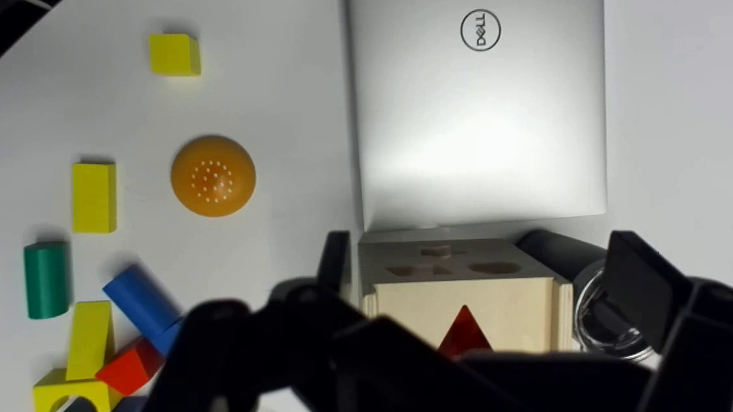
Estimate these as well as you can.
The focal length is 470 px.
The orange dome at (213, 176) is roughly 70 millimeters across.
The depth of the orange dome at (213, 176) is 398 millimeters.
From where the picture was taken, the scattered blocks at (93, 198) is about 396 millimeters away.
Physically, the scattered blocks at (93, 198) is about 59 millimeters in length.
